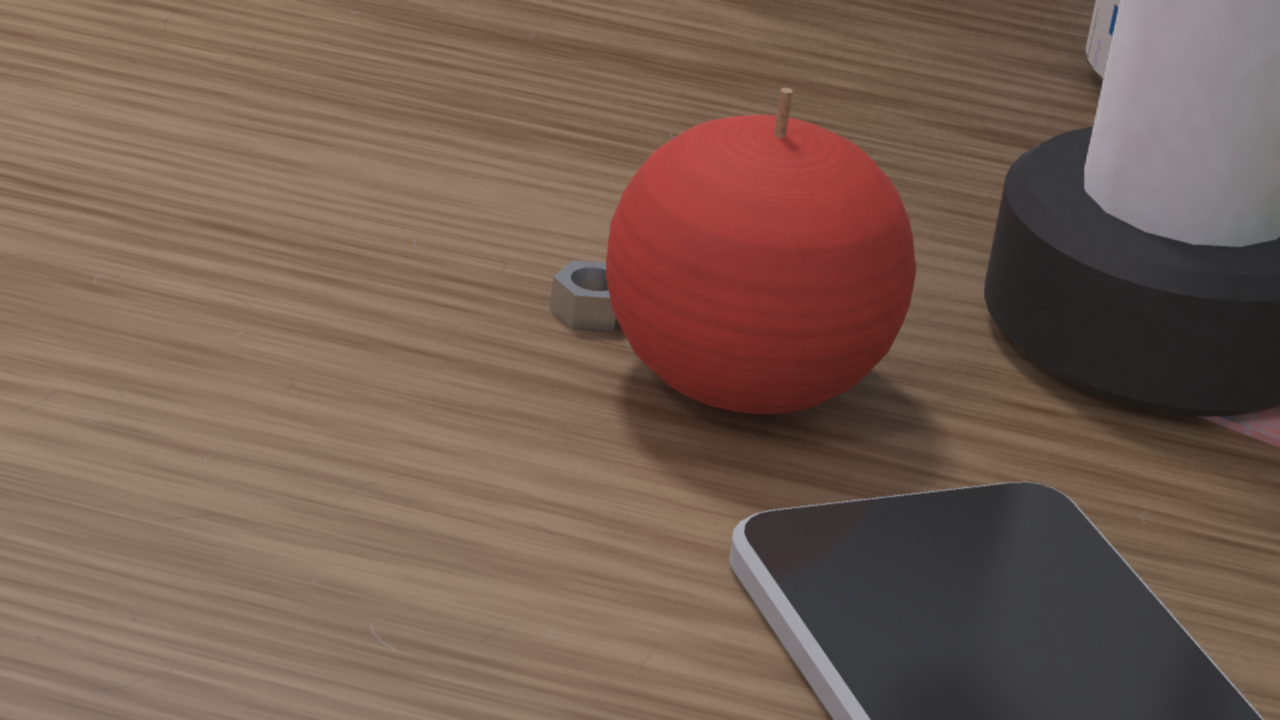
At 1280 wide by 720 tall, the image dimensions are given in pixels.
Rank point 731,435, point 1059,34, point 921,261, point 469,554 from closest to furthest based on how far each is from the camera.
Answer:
1. point 469,554
2. point 731,435
3. point 921,261
4. point 1059,34

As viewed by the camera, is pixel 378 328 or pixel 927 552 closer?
pixel 927 552

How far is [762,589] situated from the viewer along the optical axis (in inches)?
20.53

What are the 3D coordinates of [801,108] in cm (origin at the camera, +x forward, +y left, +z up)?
(72.5, -4.2, 6.5)

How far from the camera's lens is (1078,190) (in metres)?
0.615

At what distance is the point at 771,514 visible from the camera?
54.0cm

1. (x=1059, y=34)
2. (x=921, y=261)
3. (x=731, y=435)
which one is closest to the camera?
(x=731, y=435)

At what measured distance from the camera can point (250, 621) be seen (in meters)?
0.505

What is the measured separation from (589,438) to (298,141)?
14.4 centimetres

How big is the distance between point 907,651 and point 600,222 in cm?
18.3

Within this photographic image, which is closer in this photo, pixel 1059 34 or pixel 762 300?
pixel 762 300

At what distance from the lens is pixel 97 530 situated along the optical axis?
524 mm

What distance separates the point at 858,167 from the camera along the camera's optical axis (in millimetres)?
568

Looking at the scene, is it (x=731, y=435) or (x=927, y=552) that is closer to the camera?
(x=927, y=552)

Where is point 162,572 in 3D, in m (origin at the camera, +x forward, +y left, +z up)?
(0.515, 0.088, -0.039)

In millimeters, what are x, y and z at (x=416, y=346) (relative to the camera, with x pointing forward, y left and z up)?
(597, 48, 3)

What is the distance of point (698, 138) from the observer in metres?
0.570

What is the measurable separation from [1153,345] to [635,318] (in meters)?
0.113

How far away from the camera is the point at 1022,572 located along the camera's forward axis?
532 mm

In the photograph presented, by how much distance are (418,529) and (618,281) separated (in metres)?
0.071

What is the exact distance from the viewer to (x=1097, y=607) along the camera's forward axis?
1.722 feet

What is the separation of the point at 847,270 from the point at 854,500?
0.046 meters

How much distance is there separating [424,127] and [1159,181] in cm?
19.1
